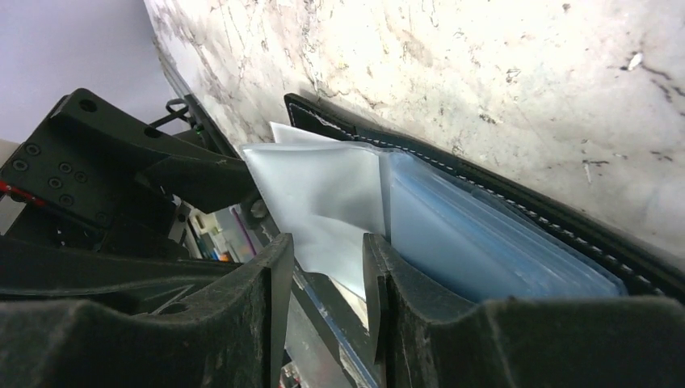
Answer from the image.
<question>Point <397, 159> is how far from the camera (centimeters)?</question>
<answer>11.2 centimetres</answer>
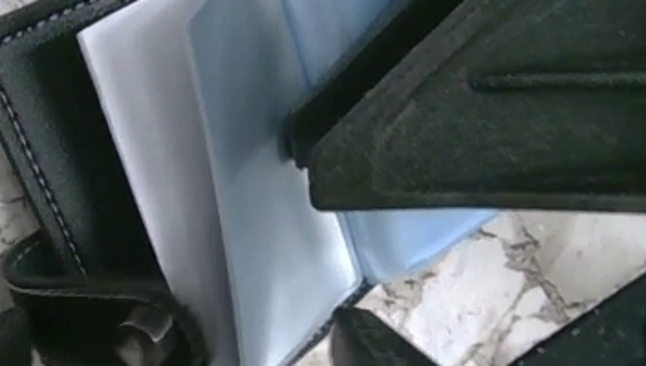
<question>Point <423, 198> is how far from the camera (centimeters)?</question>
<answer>15.2 centimetres</answer>
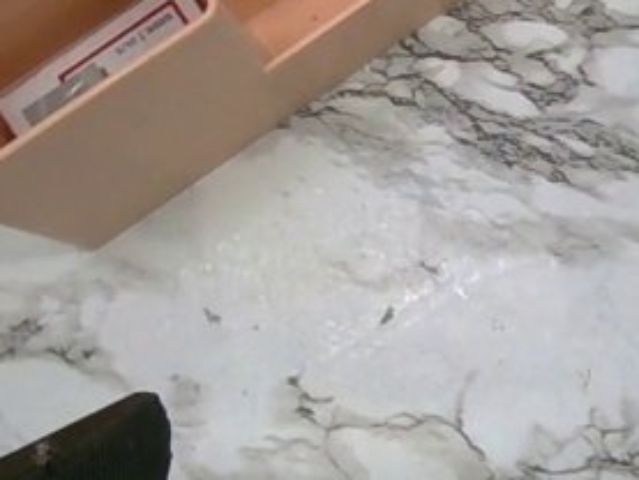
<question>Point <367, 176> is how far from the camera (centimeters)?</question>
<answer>32.3 centimetres</answer>
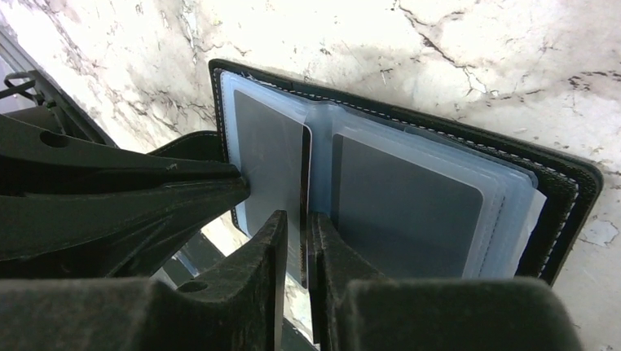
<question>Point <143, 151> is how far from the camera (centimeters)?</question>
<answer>29.6 centimetres</answer>
